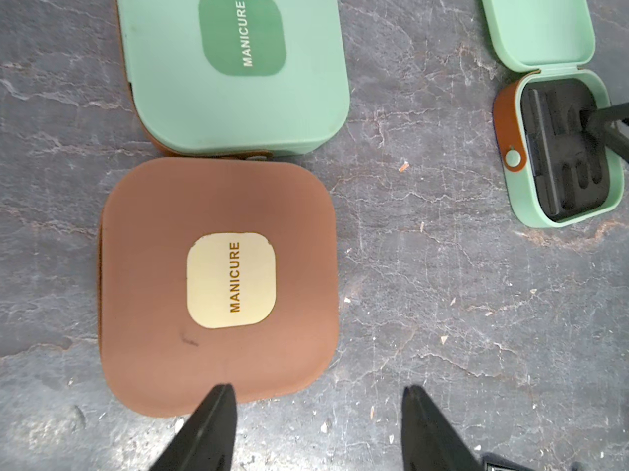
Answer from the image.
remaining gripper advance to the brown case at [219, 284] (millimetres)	60
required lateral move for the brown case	left
